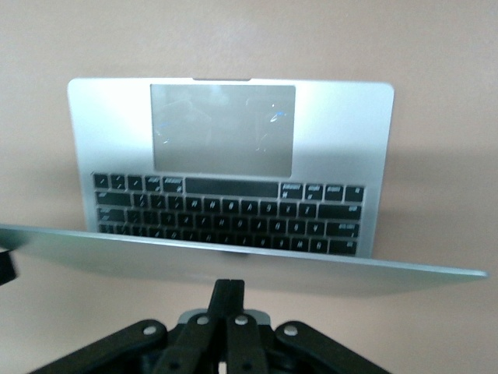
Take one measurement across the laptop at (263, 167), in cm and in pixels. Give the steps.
True span ≈ 30.3 cm
Opposite edges: (78, 163), (383, 171)
Apparent span = √((383 − 78)² + (171 − 163)²) = 305 px
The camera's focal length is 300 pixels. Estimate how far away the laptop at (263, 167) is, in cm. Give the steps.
Distance = focal length × true span / apparent span = 300 × 30.3 / 305 = 29.8 cm
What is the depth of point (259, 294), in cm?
33.4
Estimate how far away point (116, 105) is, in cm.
28.9
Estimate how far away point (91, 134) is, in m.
0.300
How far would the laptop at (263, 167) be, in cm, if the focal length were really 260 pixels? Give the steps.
Distance = focal length × true span / apparent span = 260 × 30.3 / 305 = 25.8 cm
